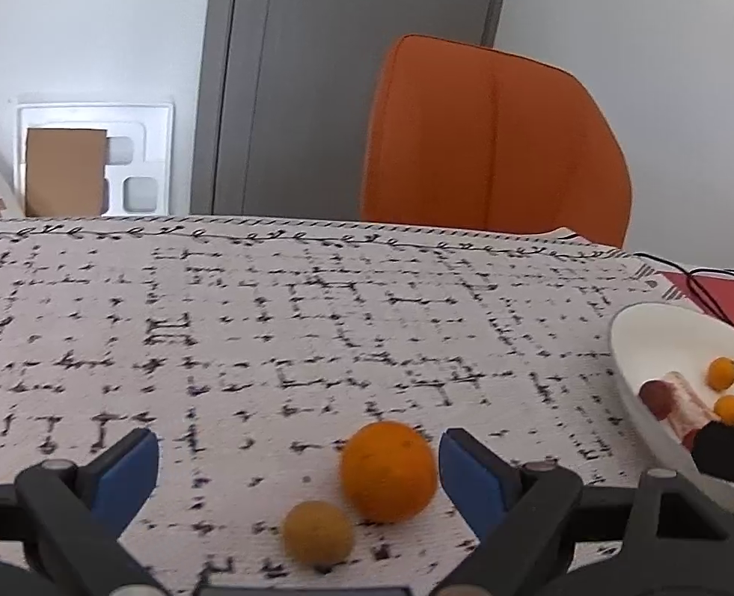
- distance camera pixel x=589, y=152
Give it in millimetres. Roughly is fine.
- 808 millimetres.
- At what distance from the camera does pixel x=364, y=13 appear (millimetres)? Roughly is fine.
- 1474 millimetres.
- How far is pixel x=200, y=250 from me, looking through this camera (millimetres)? Roughly is fine.
- 379 millimetres.
- From this vantage point, how far off is pixel x=681, y=287 (millimetres)? Roughly is fine.
- 534 millimetres.
